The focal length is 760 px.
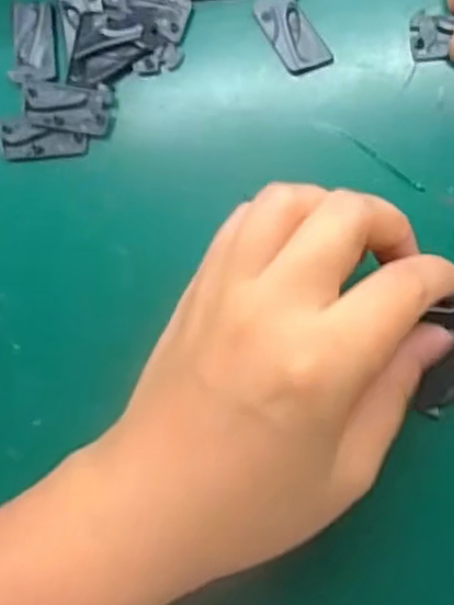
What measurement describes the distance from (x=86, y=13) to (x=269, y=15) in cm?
7.0

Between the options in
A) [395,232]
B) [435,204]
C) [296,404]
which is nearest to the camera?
[296,404]

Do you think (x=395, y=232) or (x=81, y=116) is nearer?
(x=395, y=232)

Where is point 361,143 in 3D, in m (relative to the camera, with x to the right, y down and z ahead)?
(0.049, -0.057, 0.265)

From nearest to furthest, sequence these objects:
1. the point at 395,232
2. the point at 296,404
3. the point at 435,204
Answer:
the point at 296,404 < the point at 395,232 < the point at 435,204

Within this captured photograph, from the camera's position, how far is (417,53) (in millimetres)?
261

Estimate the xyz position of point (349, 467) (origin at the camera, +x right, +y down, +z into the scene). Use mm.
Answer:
(34, 44, 219)

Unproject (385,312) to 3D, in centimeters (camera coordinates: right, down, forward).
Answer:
(4.3, 0.2, 20.3)

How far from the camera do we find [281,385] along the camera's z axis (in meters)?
0.198

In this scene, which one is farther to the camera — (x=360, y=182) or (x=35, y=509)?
(x=360, y=182)

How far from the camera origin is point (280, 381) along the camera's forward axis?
0.198 meters

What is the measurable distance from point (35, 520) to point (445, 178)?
168 mm

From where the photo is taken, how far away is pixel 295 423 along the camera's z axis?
0.660 ft

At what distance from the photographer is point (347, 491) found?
0.721 feet

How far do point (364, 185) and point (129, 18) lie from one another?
4.27 inches

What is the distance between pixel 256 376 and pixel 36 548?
0.268ft

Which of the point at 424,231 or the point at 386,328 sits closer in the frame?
the point at 386,328

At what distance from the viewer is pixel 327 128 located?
268 millimetres

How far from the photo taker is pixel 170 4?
10.82 inches

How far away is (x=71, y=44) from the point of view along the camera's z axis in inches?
11.02

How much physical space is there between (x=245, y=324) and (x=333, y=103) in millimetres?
103

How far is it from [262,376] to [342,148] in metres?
0.104

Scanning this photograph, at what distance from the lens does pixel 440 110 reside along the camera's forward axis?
261mm
